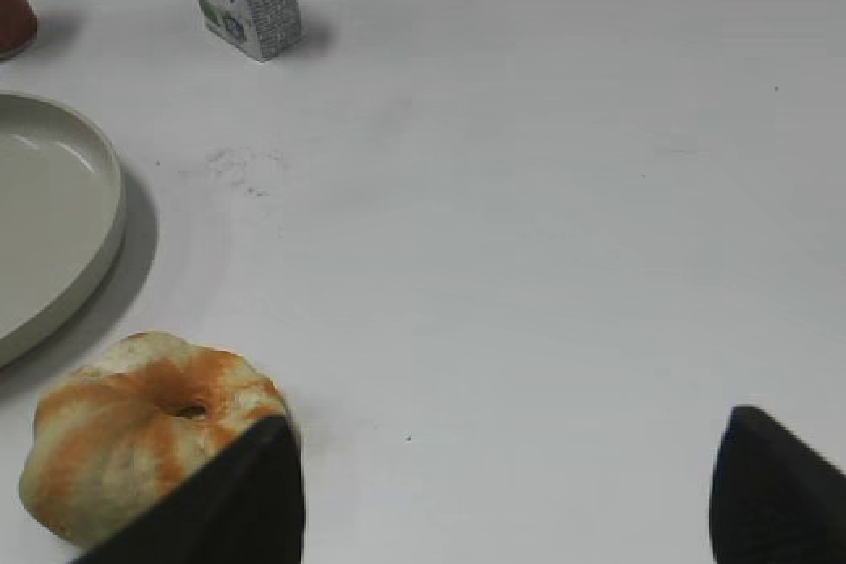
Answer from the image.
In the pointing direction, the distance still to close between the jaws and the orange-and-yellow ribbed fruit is 187 mm.
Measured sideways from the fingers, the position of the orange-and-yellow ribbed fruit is 150 mm left.
